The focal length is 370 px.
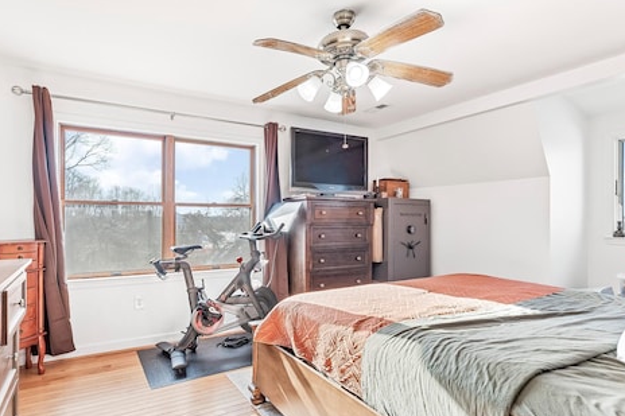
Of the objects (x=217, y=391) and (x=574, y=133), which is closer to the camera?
(x=217, y=391)

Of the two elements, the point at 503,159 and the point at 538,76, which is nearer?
the point at 538,76

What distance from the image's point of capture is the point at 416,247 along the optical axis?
15.6ft

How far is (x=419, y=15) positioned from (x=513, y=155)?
2.84m

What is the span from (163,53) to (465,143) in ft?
10.8

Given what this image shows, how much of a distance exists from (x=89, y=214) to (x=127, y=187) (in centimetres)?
43

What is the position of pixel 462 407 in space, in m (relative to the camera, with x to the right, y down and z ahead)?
(0.48, 0.66, 1.27)

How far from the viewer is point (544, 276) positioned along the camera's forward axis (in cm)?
394

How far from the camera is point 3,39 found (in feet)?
7.94

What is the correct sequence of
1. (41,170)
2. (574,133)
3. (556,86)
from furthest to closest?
(574,133)
(556,86)
(41,170)

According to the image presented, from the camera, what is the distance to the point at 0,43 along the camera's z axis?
2.47m

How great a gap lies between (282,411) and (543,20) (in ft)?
9.50

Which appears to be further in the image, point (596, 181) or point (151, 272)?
point (596, 181)

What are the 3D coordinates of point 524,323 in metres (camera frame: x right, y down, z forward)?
(0.98, 0.55, 1.85)

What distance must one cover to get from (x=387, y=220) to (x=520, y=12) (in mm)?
2494

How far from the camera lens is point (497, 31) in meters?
2.63

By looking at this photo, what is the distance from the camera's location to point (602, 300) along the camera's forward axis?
2.33 m

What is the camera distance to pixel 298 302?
2.29m

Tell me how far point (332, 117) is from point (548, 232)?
2.61 metres

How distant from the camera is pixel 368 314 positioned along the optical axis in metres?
1.99

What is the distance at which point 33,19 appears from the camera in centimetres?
219

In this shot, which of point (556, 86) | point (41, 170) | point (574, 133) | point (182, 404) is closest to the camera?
point (182, 404)

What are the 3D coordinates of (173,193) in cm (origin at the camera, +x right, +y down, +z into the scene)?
(-146, -15, 370)
